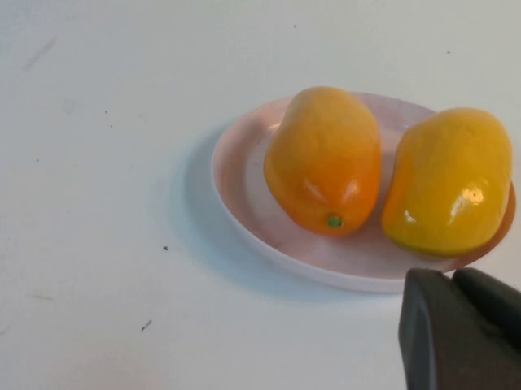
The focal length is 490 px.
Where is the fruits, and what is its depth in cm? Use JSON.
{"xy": [326, 158], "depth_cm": 25.6}
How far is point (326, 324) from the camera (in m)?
0.250
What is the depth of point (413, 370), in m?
0.066
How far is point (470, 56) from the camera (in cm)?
48.8
